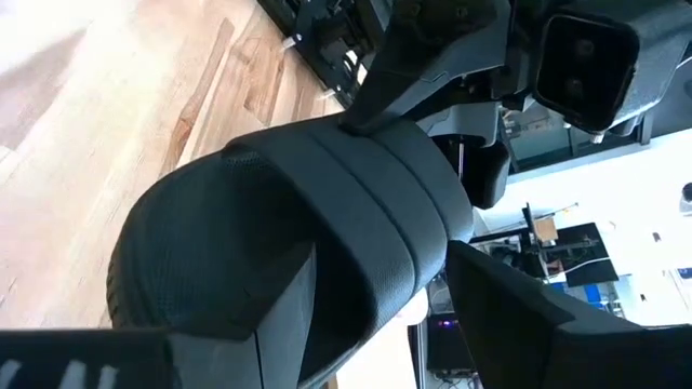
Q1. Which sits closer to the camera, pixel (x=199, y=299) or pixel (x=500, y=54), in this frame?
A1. Pixel (x=199, y=299), I think.

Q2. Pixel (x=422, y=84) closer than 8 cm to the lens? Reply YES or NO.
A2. NO

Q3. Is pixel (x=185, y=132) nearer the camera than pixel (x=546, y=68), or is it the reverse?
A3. That's pixel (x=546, y=68).

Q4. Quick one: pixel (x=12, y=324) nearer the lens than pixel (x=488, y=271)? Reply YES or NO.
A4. NO

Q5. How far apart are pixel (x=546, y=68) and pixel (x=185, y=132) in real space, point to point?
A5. Roughly 29.7 cm in a straight line.

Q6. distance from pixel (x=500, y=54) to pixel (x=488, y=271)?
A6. roughly 12.0 cm

